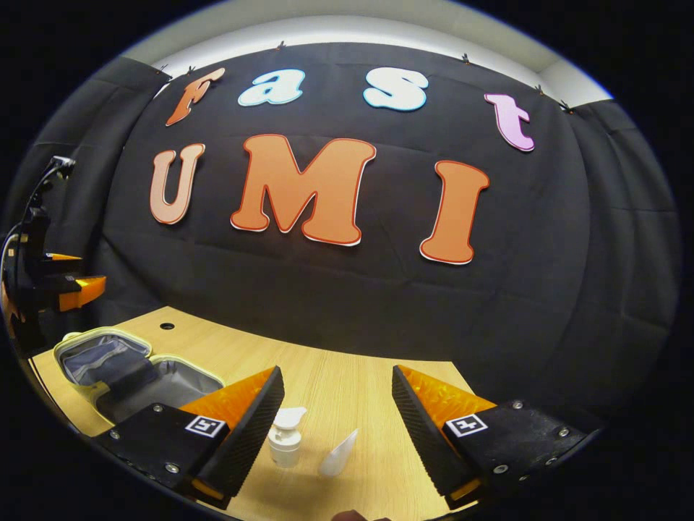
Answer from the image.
Pixel (x=169, y=373) has a depth from the camera of 33.4 centimetres.
Relative to the camera, pixel (x=276, y=230) sits at a depth of 57.6 centimetres.
Seen from the camera, pixel (x=311, y=247) lies at a depth of 57.9 centimetres.
Comparing pixel (x=502, y=366) and pixel (x=442, y=103), the smaller distance from the camera belongs to pixel (x=442, y=103).
Pixel (x=377, y=245) and pixel (x=311, y=247) are 16.2 centimetres apart.
Pixel (x=478, y=155) has a depth from the camera of 50.3 centimetres.
Pixel (x=478, y=155) lies at a distance from pixel (x=442, y=103) of about 20.8 centimetres.
